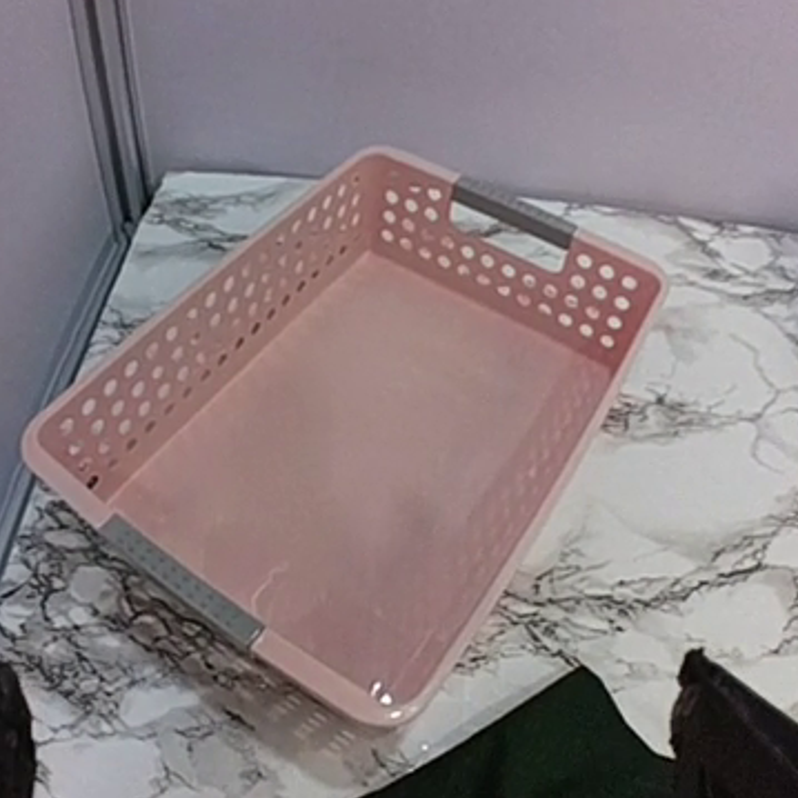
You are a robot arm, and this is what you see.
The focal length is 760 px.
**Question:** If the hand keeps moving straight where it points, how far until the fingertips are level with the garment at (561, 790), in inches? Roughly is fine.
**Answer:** 4 inches

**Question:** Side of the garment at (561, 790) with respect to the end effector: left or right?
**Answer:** right

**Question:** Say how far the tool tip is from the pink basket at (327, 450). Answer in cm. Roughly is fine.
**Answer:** 32 centimetres

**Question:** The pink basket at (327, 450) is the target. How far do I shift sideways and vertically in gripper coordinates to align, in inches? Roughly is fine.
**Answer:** left by 1 inch; down by 6 inches

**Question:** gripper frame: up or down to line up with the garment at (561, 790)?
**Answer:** down

